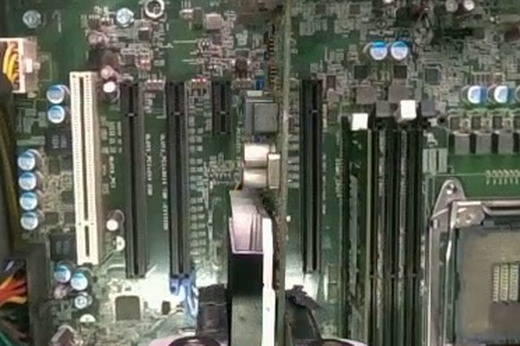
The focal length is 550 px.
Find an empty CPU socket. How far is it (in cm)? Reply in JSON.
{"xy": [509, 281], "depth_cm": 26.5}
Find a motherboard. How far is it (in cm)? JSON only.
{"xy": [453, 28], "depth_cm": 24.9}
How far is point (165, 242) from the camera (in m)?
0.258
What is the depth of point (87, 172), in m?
0.242
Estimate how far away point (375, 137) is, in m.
0.252
